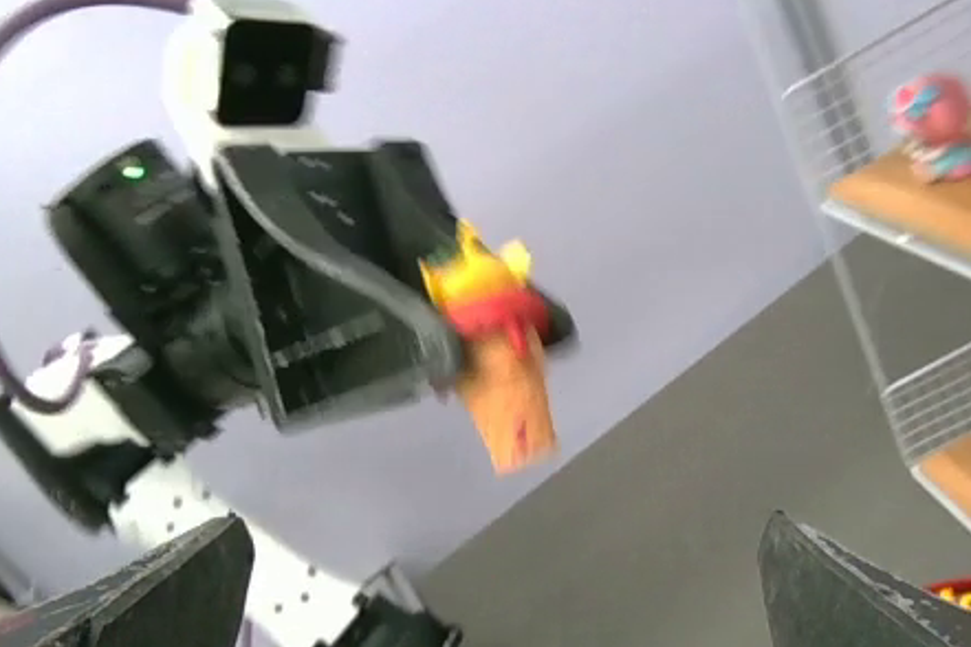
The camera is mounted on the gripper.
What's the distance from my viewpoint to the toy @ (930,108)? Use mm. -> The toy @ (930,108) sits about 448 mm away.
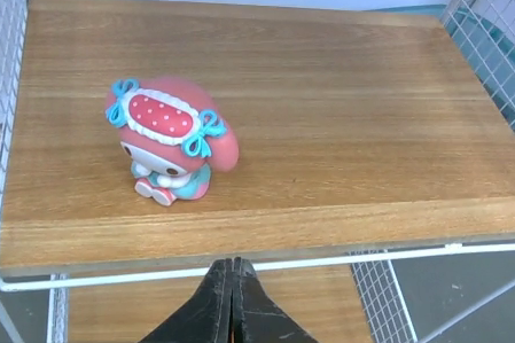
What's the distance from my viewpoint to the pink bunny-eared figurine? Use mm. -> The pink bunny-eared figurine sits about 168 mm away.
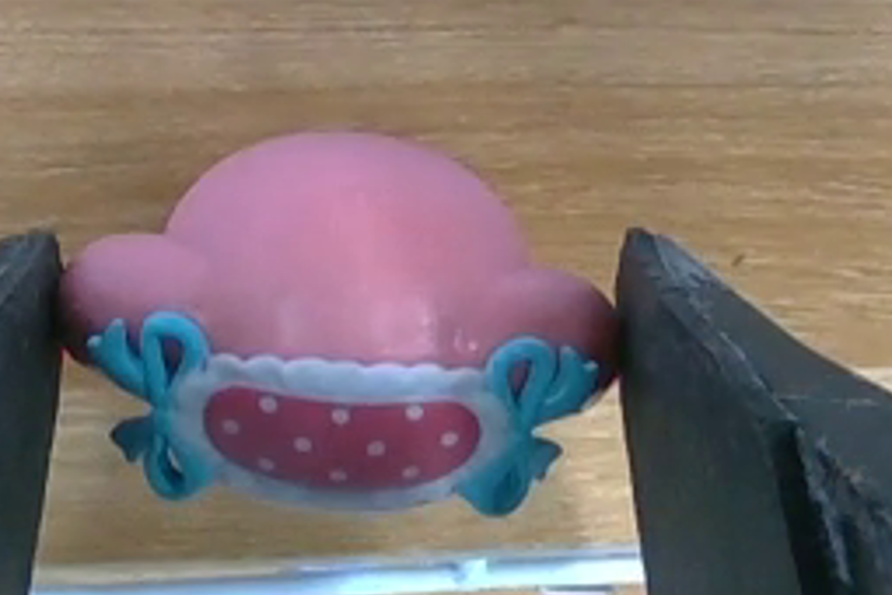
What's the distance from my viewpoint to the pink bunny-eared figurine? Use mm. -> The pink bunny-eared figurine sits about 128 mm away.
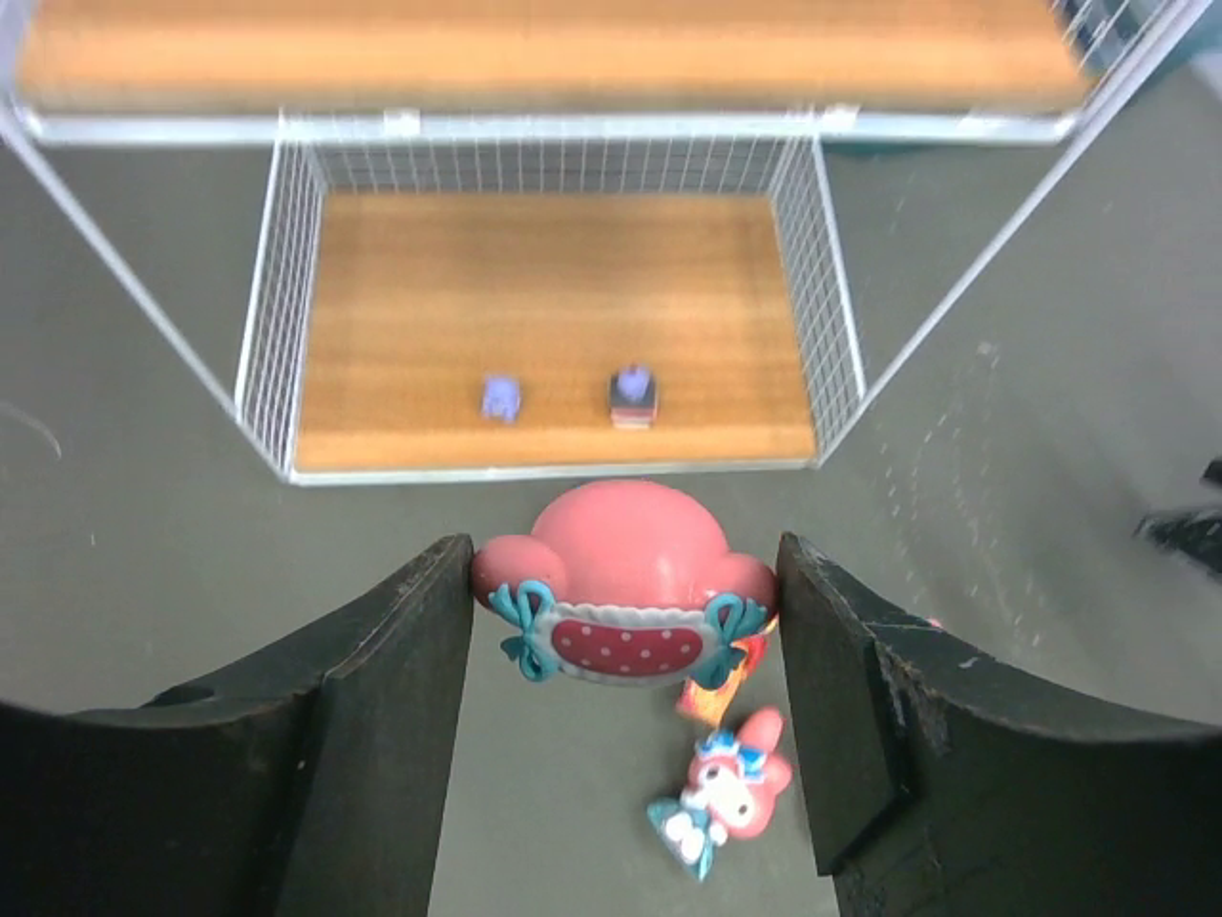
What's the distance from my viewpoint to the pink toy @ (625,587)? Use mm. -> The pink toy @ (625,587) sits about 128 mm away.
